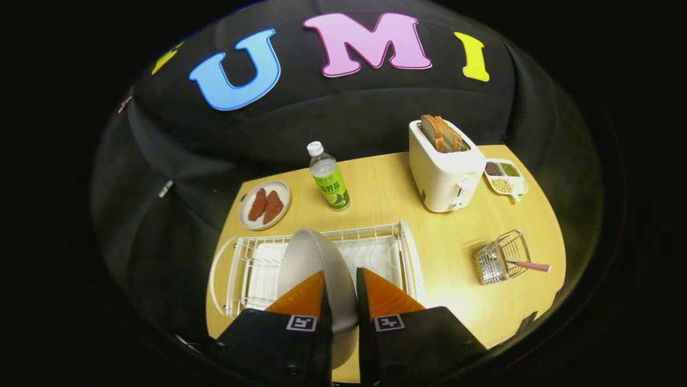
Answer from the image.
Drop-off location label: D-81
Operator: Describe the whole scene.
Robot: A light wooden table stands in front of a black cloth backdrop with large colourful letters on it. On the table are a white toaster with bread in it, a bottle with a green label, a plate of brown food, a sectioned dish, a small wire basket and a white dish rack. The gripper's orange-tipped fingers are at the bottom, with a pale round dish between them.
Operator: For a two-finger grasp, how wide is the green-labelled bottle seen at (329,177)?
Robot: ~2.4 inches.
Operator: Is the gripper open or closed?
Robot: Partly open, around a pale dish
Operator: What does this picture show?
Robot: A gripper is over a light wooden table with a dish rack, a toaster holding bread, a bottle and some food on it.
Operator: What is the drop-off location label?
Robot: The drop-off location label is D-81.
